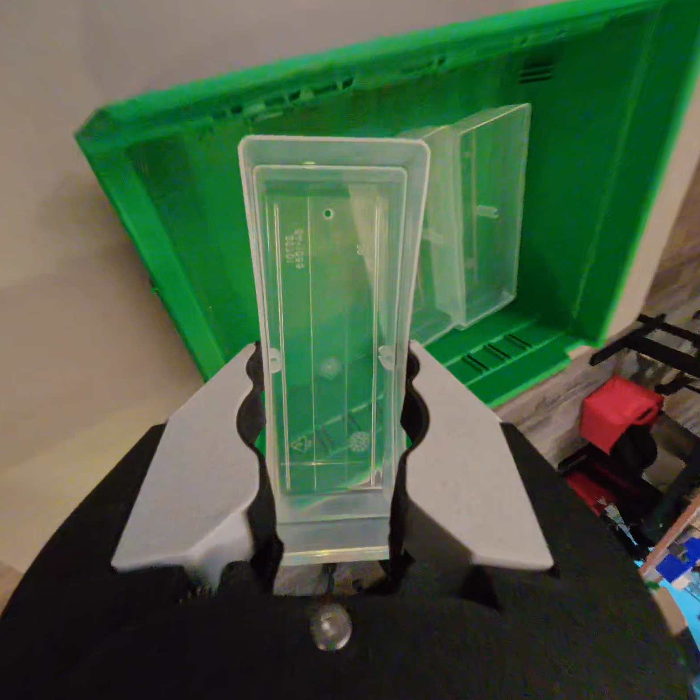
1. Tell me the distance from the viewpoint to the point at <694, 475>. (in centimetres)
roughly 176.3 cm
2. Give the depth of the point at <631, 495> relative to the camera. (in centimetres)
roughly 248.9 cm
3. Find the distance between the point at <73, 406> and the camera. (in centimetres)
roughly 22.3 cm
4. Is it the case that the point at <606, 141> is closer to the camera than the point at <261, 227>? Write 1 for yes and 0 for no.
0
5. does the point at <333, 659> sit further than 7.2 cm away from the lens
Write 1 for yes and 0 for no.
0
6. distance from camera to the point at <77, 492>? (in centimetres)
roughly 24.9 cm
7. What is the Euclidean distance between the point at <261, 227> and the point at <73, 406>? (in centimetres)
roughly 19.5 cm
